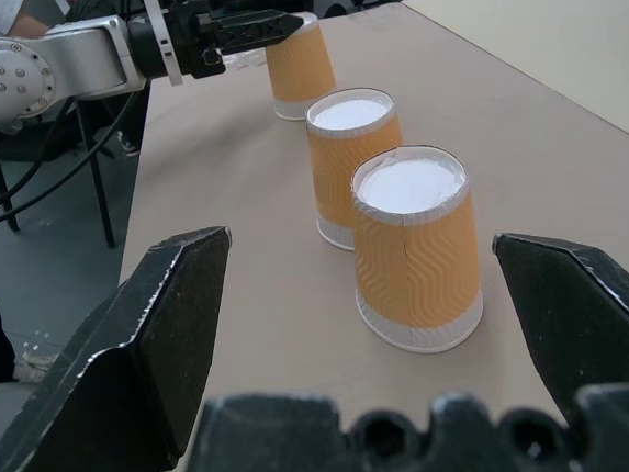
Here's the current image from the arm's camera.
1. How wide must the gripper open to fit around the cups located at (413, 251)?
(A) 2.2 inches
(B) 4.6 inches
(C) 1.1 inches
A
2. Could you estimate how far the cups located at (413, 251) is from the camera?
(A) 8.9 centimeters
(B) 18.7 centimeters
B
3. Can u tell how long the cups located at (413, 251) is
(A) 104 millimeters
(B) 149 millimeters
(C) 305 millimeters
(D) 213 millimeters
A
